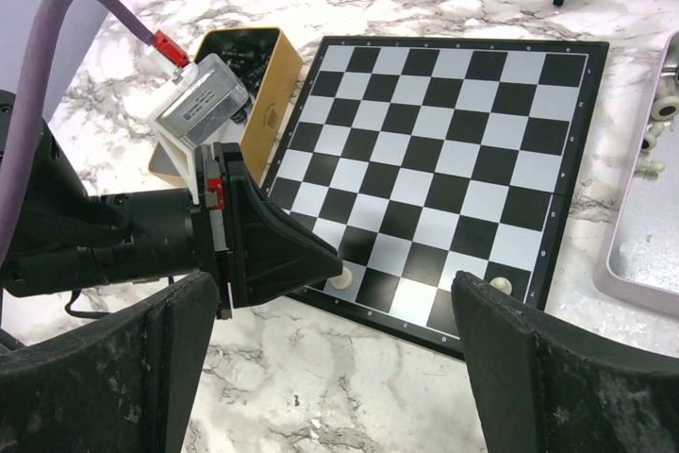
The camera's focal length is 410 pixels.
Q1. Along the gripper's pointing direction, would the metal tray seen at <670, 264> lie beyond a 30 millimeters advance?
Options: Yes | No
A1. Yes

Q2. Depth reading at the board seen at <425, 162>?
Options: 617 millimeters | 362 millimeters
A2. 362 millimeters

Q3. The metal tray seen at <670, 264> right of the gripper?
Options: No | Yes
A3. Yes

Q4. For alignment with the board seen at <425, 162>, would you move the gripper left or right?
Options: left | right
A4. right

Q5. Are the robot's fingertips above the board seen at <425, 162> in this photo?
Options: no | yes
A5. no

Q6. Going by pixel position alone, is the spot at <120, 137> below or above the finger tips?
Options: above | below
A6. above

